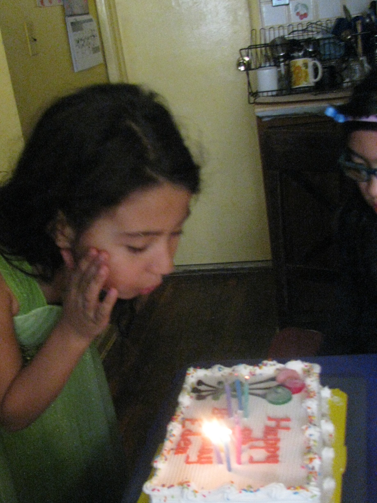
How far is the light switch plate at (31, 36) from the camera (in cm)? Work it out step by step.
Opposite edges: (28, 21), (35, 55)
Actual size: about 12.8 cm
Size in pixels = sqrt((35 - 28)^2 + (55 - 21)^2) = 35 px
Focal length: about 600 px
Depth = focal length * actual size / size in pixels = 600 * 12.8 / 35 = 219.4 cm
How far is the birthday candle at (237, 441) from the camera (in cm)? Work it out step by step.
Opposite edges: (237, 411), (240, 464)
Actual size: about 7.1 cm
Size in pixels = sqrt((240 - 237)^2 + (464 - 411)^2) = 53 px
Depth = focal length * actual size / size in pixels = 600 * 7.1 / 53 = 80.4 cm
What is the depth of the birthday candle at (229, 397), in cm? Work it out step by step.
Opposite edges: (227, 381), (231, 417)
Actual size: about 5.3 cm
Size in pixels = sqrt((231 - 227)^2 + (417 - 381)^2) = 36 px
Depth = focal length * actual size / size in pixels = 600 * 5.3 / 36 = 88.3 cm
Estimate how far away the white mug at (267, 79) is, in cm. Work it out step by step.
Opposite edges: (267, 66), (267, 95)
Actual size: about 11.9 cm
Size in pixels = 95 - 66 = 29 px
Depth = focal length * actual size / size in pixels = 600 * 11.9 / 29 = 246.2 cm
